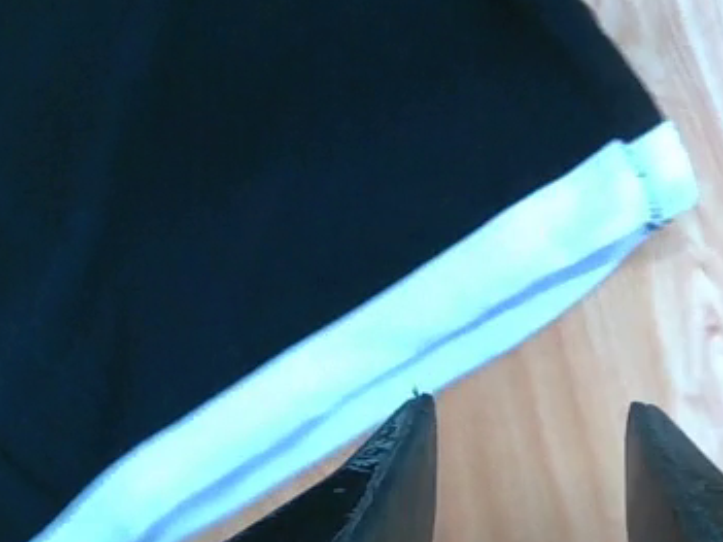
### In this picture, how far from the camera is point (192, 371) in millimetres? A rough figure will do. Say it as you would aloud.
two hundred thirty-nine millimetres

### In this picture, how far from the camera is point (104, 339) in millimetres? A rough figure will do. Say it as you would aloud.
two hundred forty-eight millimetres

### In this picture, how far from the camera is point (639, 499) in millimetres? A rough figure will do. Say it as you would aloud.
one hundred eighteen millimetres

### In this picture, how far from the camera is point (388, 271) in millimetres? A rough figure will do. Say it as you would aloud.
two hundred twenty-four millimetres

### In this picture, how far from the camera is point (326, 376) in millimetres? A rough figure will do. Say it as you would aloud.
two hundred twenty-six millimetres

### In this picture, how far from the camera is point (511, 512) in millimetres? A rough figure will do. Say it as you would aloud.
two hundred eighteen millimetres

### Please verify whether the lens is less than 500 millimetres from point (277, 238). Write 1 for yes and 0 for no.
1

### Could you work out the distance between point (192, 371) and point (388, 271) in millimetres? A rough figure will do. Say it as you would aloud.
fifty-seven millimetres

